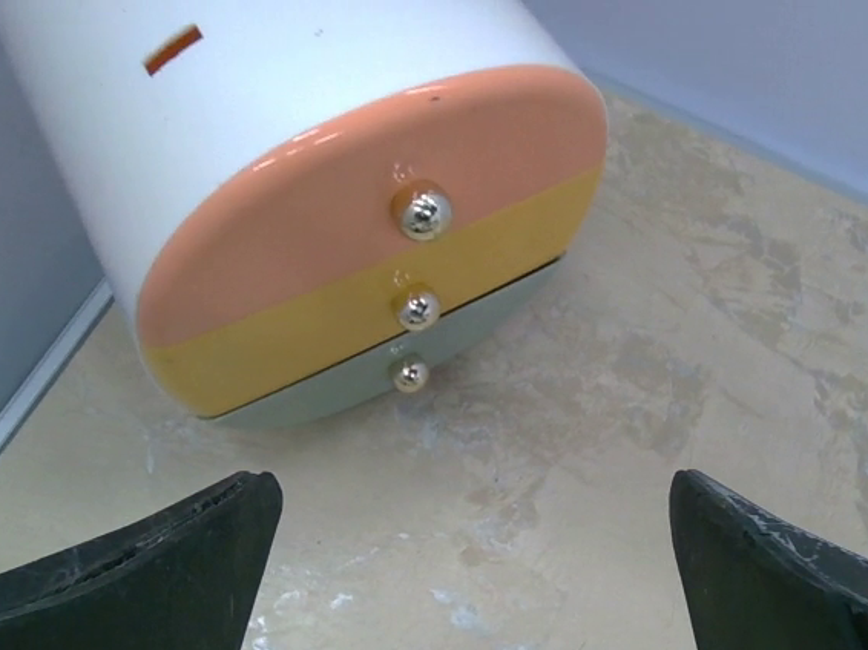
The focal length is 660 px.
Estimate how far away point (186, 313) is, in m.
0.238
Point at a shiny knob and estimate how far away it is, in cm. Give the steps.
Pixel: (420, 203)
Endpoints: (397, 224), (448, 199)
Span in the image = sqrt((448 - 397)**2 + (224 - 199)**2) = 57 px
True span ~ 2.1 cm
Distance = focal length * true span / span in the image = 660 * 2.1 / 57 = 24.3 cm
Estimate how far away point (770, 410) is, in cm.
48.5
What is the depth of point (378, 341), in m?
0.336
